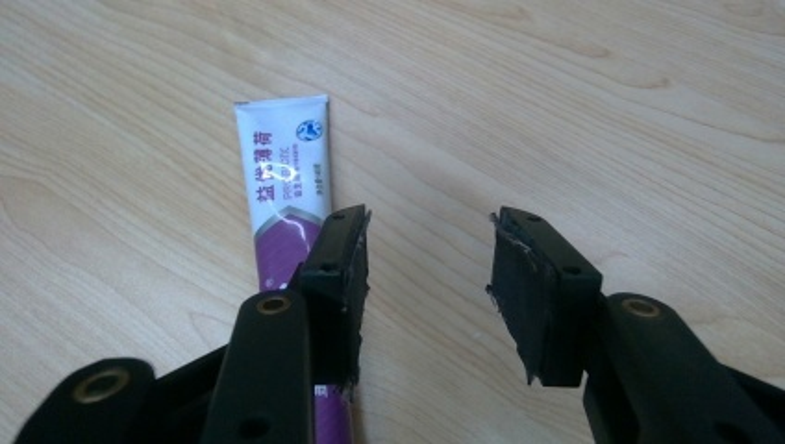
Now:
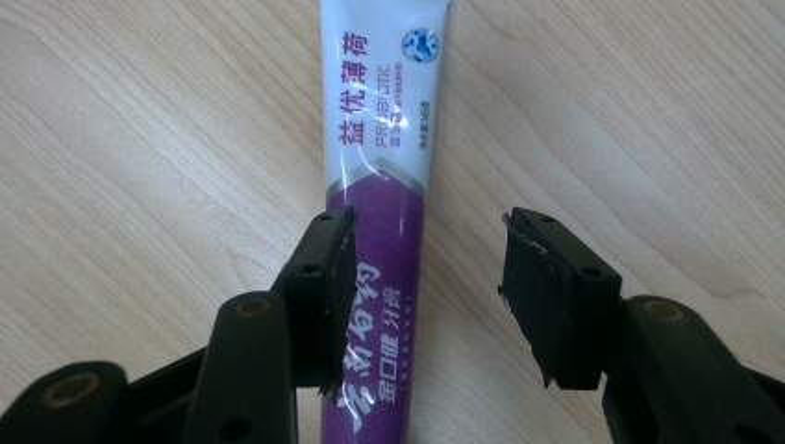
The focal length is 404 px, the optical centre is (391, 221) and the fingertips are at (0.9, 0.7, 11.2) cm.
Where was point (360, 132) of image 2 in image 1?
[271, 192]
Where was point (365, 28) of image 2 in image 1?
[269, 127]
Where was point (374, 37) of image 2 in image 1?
[276, 132]
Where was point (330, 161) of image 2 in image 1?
[253, 218]
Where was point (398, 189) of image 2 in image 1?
[304, 225]
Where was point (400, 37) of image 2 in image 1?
[295, 128]
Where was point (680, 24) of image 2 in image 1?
[490, 83]
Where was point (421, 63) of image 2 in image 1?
[311, 141]
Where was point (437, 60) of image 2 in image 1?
[323, 137]
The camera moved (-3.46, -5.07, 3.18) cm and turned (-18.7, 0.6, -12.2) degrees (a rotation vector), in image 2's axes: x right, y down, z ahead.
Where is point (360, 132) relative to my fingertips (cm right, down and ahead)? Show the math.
Same point in image 1: (271, 192)
Lens distortion: small
With the camera's turn undone = (271, 192) rotated by (18.7, -0.6, 12.2) degrees = (280, 23)
Parallax in y = 23 - 132 = -109 px
Pixels from centre = 23 - 221 = -198 px
Depth = (focal length · move down - pixels from centre · move ahead) / parallax = (404 · (-5.07) - (-198) · 3.18) / (-109) = (-2048.28 - (-629.64)) / (-109) = -1418.64 / (-109) = 13.0 cm
Right of the camera = (x - centre x) · depth / focal length = (360 - 391) · 13.0 / 404 = -1.0 cm
Down from the camera = (y - centre y) · depth / focal length = (132 - 221) · 13.0 / 404 = -2.9 cm
From the fingertips = (right, down, depth) - fingertips = (-1.0, -2.9, 13.0) - (0.9, 0.7, 11.2) = (-1.9, -3.6, 1.8) cm
Between the fingers? no
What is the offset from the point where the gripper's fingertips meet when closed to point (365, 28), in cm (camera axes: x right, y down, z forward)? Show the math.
Same point in image 1: (269, 127)
Lens distortion: small
With the camera's turn undone = (269, 127) rotated by (18.7, -0.6, 12.2) degrees = (287, -59)
Parallax in y = -59 - 28 = -87 px
Pixels from centre = -59 - 221 = -280 px
Depth = (focal length · move down - pixels from centre · move ahead) / parallax = (404 · (-5.07) - (-280) · 3.18) / (-87) = (-2048.28 - (-890.4)) / (-87) = -1157.88 / (-87) = 13.3 cm
Right of the camera = (x - centre x) · depth / focal length = (365 - 391) · 13.3 / 404 = -0.9 cm
Down from the camera = (y - centre y) · depth / focal length = (28 - 221) · 13.3 / 404 = -6.4 cm
From the fingertips = (right, down, depth) - fingertips = (-0.9, -6.4, 13.3) - (0.9, 0.7, 11.2) = (-1.8, -7.1, 2.1) cm
Between the fingers? no
